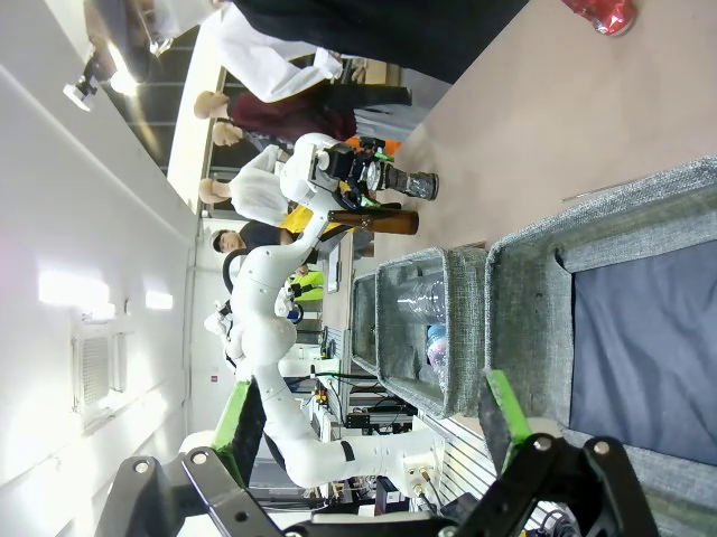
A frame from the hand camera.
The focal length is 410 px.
the point at (x=601, y=326) range from camera ... 33.0 centimetres.
the point at (x=63, y=336) range from camera ... 211.0 centimetres.
the point at (x=81, y=278) range from camera ... 237.4 centimetres.
the point at (x=454, y=140) range from camera ... 69.2 centimetres.
